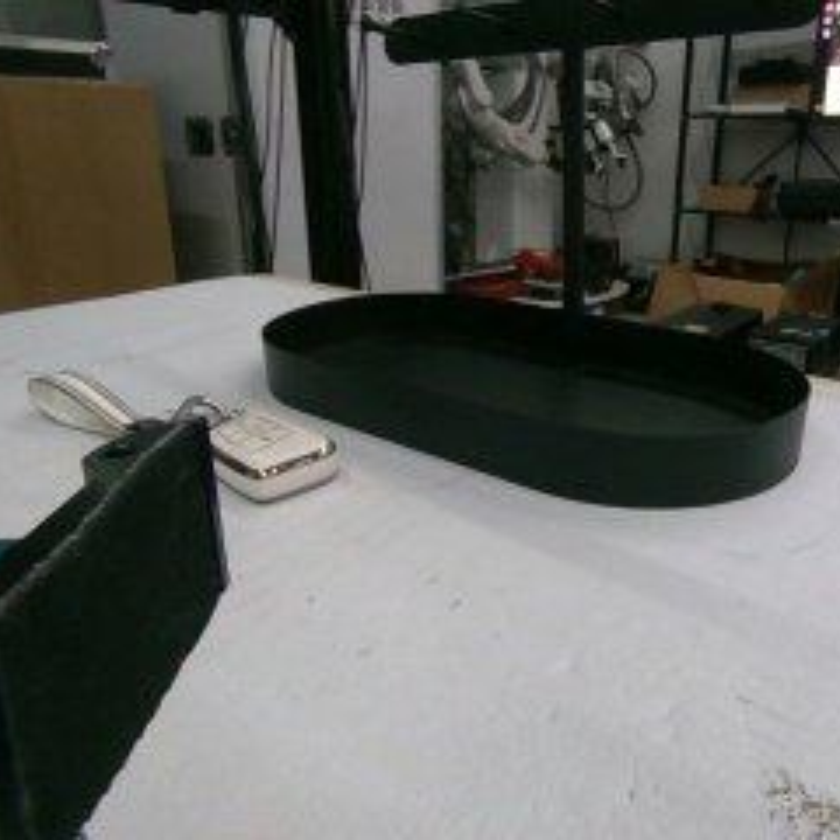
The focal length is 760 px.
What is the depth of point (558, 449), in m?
0.287
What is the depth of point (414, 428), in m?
0.332
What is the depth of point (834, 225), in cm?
307.0
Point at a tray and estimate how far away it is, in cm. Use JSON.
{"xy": [540, 397], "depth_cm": 40.2}
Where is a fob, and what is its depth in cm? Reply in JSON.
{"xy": [264, 456], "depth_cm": 29.4}
